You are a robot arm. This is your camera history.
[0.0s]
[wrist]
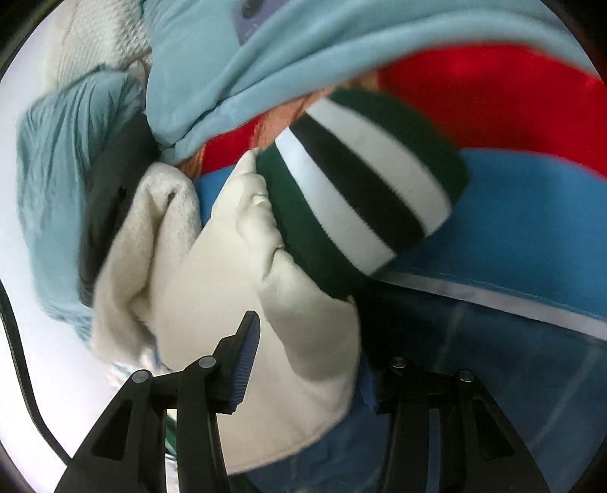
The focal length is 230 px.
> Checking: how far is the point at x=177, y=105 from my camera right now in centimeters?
16.9 cm.
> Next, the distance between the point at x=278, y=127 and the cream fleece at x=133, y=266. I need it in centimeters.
22.3 cm.
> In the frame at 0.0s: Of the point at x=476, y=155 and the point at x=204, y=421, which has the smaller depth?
The point at x=204, y=421.
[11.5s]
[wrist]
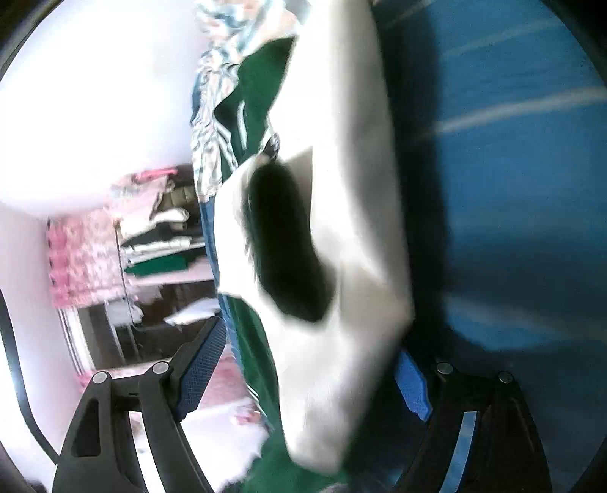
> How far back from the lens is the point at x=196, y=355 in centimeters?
8.6 cm.
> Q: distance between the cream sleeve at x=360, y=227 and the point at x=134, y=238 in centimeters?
203.2 cm.
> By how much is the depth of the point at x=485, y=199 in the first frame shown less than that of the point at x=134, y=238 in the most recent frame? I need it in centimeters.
145.9 cm.
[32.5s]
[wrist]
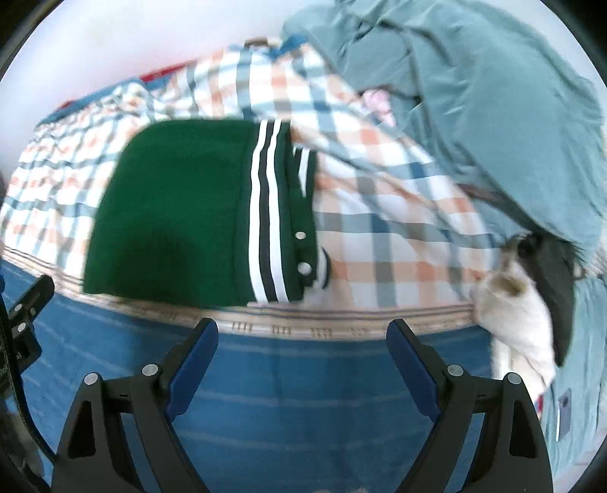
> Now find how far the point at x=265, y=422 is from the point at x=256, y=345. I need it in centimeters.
9.1 cm.
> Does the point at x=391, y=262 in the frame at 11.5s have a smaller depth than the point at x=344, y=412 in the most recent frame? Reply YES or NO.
YES.
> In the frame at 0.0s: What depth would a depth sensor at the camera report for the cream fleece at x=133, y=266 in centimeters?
22.0 cm.
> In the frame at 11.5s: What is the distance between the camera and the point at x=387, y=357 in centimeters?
9.0 cm.
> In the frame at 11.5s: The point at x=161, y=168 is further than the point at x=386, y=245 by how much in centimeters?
163.0 cm.
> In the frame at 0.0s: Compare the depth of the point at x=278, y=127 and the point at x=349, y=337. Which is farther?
The point at x=278, y=127.
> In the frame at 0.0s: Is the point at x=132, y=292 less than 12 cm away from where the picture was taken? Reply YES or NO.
NO.
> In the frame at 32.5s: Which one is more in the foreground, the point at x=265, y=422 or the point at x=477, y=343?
The point at x=265, y=422.
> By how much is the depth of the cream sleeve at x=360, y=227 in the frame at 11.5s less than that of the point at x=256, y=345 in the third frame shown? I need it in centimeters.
14.8 cm.
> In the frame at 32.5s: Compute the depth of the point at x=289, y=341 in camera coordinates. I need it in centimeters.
24.2 cm.
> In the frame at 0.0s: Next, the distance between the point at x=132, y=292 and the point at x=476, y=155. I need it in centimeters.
35.2 cm.
